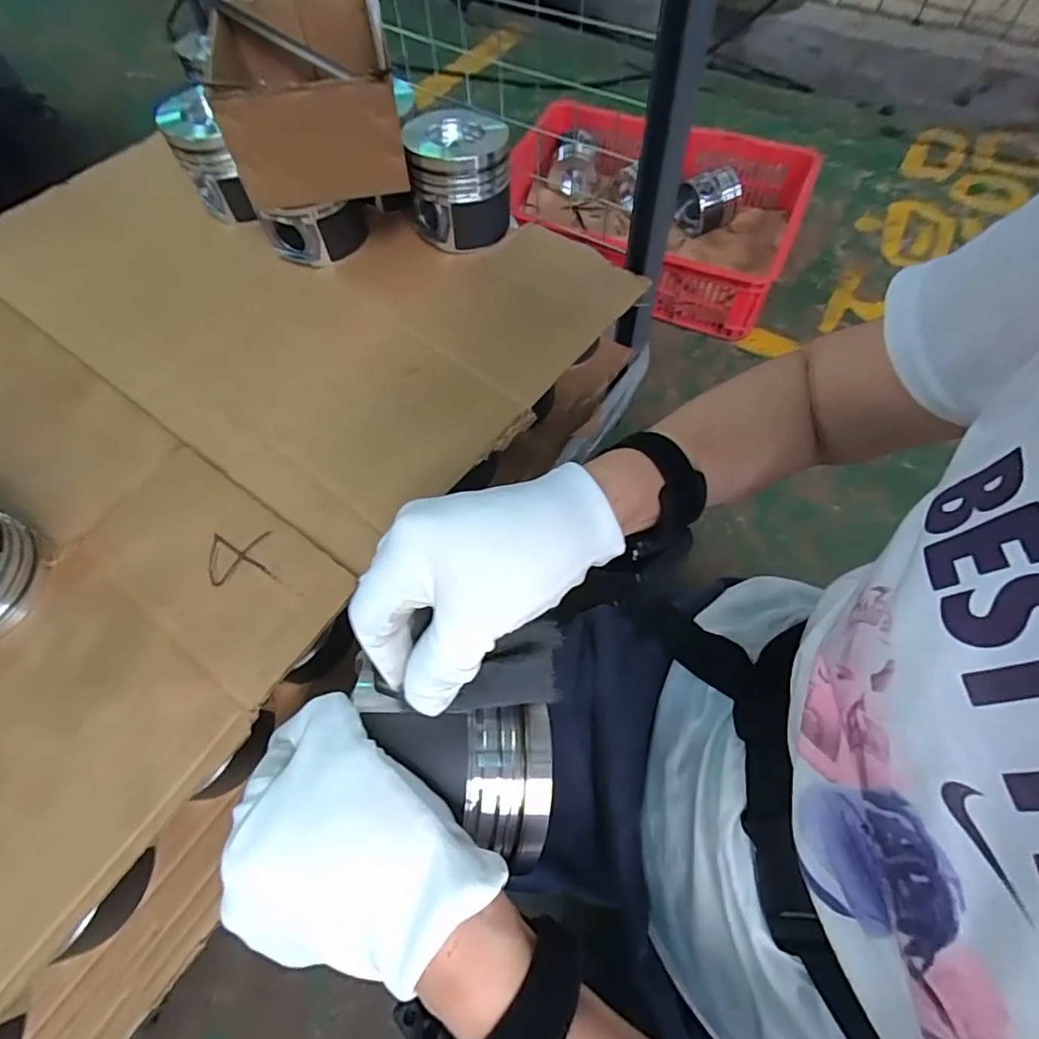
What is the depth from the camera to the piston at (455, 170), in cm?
58.4
